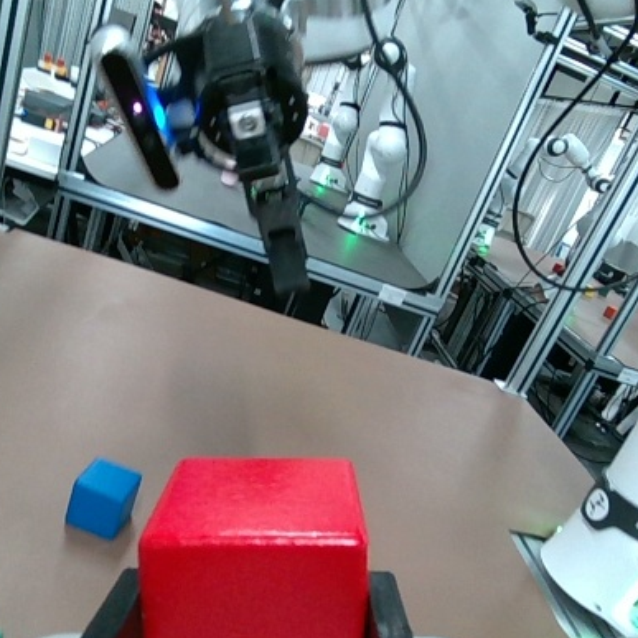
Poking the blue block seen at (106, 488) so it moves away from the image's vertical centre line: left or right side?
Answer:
Right
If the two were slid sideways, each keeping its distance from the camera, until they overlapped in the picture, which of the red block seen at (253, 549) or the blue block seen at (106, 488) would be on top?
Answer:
The red block
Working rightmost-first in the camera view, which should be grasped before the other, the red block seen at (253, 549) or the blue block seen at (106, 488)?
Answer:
The red block
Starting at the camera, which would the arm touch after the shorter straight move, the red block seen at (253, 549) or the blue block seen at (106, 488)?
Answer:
The red block
